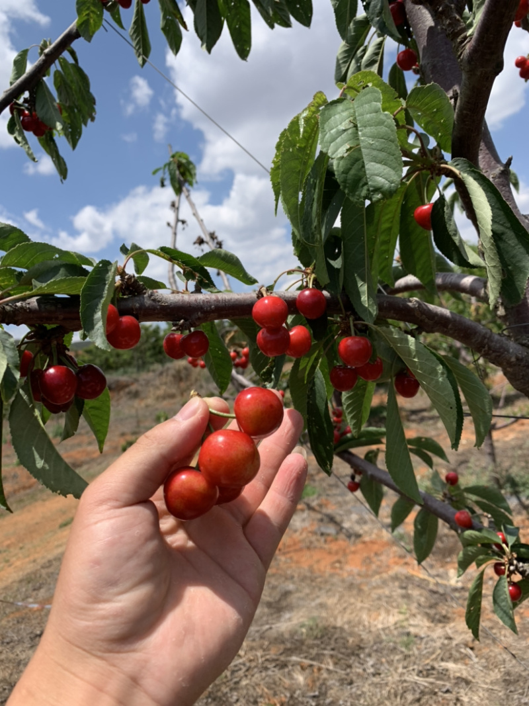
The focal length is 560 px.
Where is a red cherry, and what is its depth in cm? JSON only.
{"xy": [229, 458], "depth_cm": 20.4}
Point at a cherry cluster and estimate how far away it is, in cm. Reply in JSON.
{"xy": [224, 457], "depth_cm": 20.4}
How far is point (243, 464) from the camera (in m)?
0.204
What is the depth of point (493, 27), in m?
0.204
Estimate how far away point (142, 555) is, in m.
0.212
